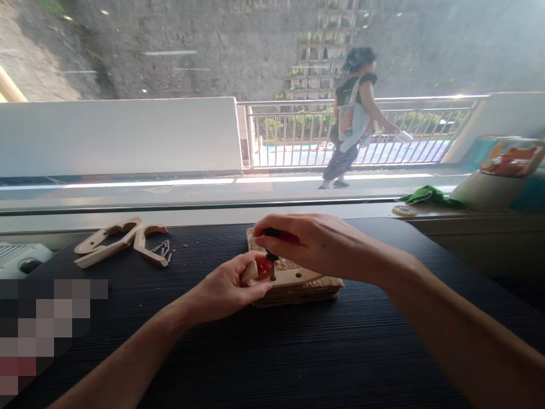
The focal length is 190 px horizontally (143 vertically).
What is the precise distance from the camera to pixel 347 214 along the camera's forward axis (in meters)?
0.513

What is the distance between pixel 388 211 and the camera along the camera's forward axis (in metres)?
0.535

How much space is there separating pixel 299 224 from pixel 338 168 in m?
2.043

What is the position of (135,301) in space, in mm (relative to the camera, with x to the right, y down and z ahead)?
(-206, 195, 263)

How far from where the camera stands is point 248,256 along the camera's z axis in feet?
0.794

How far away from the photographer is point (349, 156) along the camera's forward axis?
6.170 feet

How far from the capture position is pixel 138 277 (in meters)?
0.304

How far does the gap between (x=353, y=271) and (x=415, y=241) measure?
13.47 inches

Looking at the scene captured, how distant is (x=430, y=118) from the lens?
2.879m

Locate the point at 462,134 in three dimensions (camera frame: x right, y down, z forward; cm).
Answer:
(303.5, -148.8, 320.5)

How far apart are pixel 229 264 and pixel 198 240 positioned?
0.215 meters

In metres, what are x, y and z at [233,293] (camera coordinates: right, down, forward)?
(-0.044, 0.131, 0.201)

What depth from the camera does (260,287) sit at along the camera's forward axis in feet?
0.737

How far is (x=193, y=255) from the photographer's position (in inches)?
14.15

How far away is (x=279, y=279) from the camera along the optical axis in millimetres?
259
